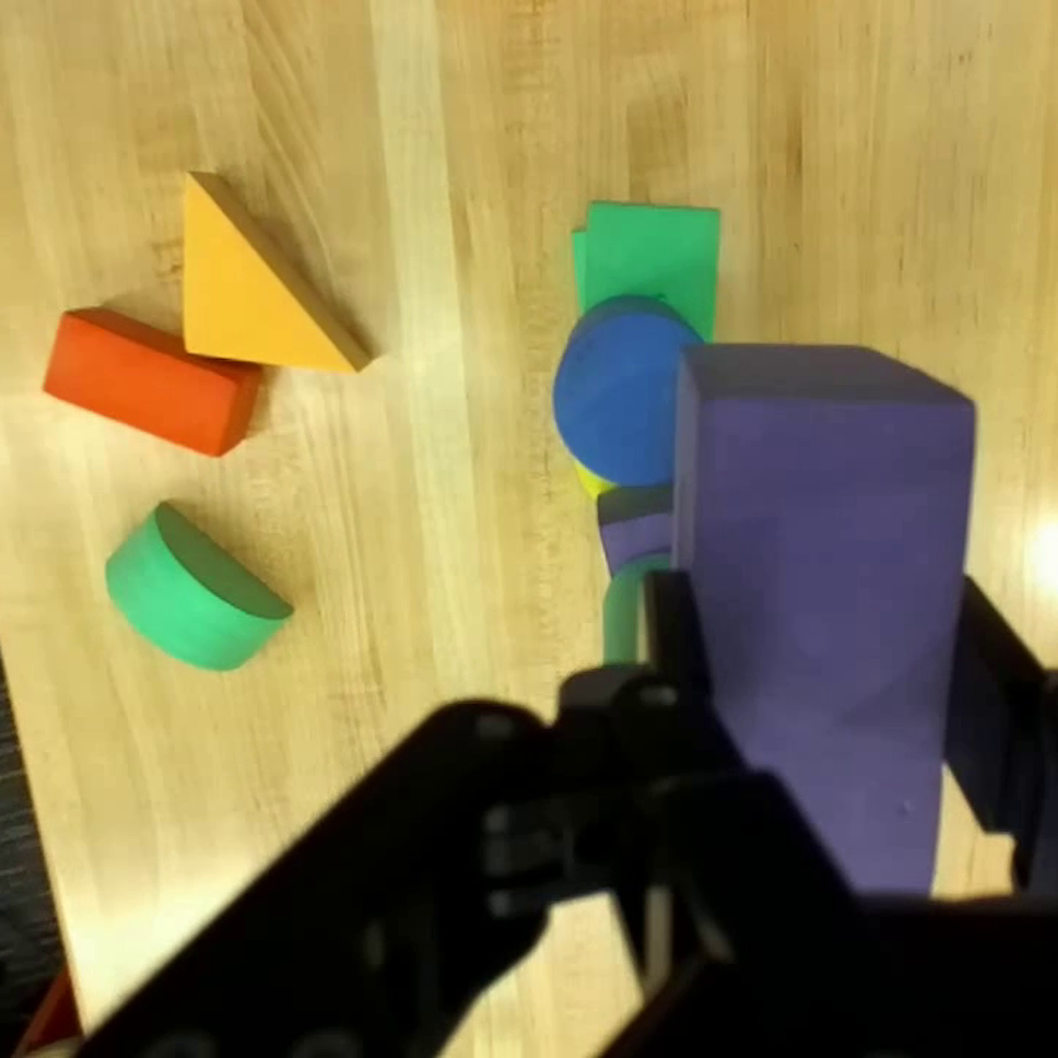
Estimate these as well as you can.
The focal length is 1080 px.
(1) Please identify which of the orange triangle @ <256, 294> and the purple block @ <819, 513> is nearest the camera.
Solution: the purple block
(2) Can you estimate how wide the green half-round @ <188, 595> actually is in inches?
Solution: 2.1 inches
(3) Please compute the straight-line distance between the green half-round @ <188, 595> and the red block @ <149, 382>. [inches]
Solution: 3.7 inches
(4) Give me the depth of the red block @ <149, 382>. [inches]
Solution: 17.8 inches
